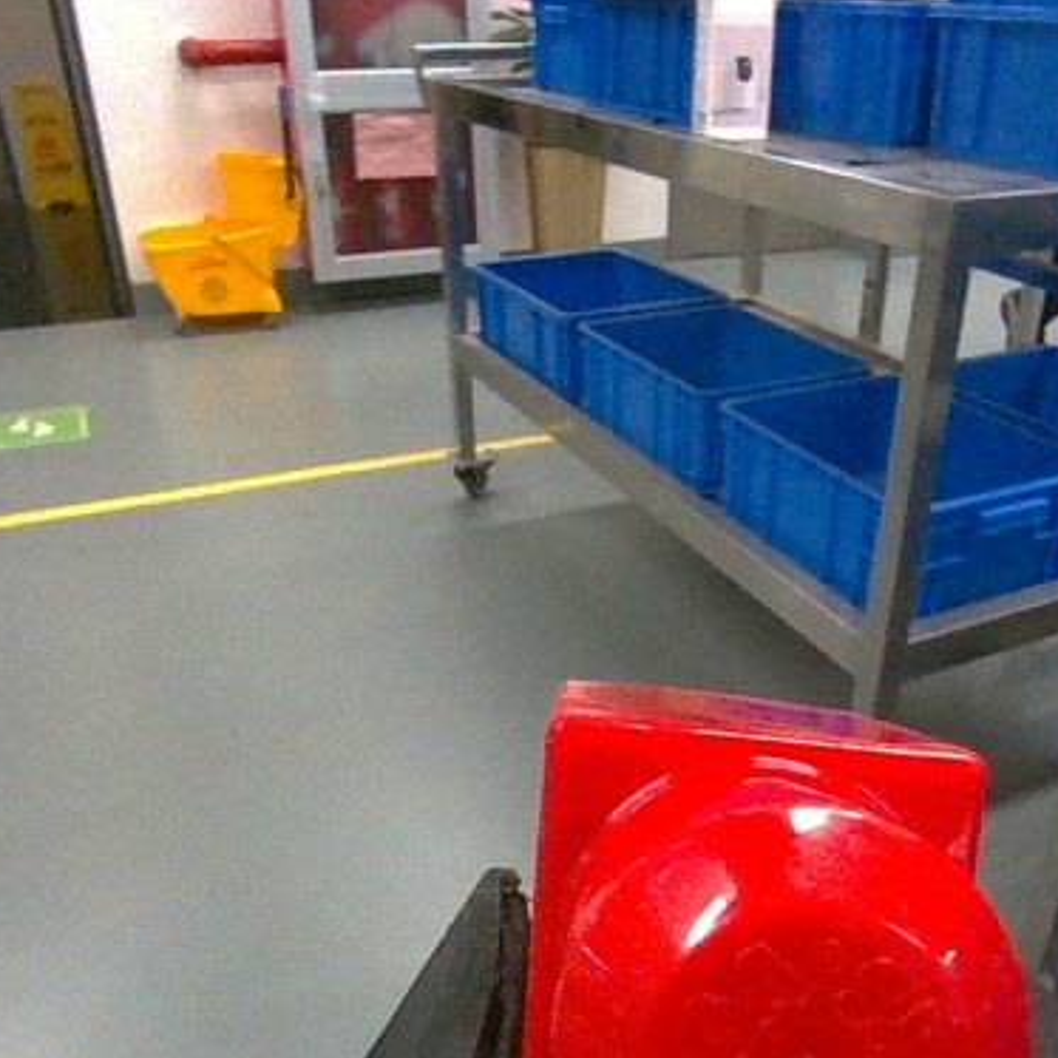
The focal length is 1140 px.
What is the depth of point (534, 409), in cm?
216.0
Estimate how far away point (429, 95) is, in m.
2.263
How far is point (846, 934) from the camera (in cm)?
6.3
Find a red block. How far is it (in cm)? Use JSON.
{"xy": [775, 1014], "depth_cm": 6.2}
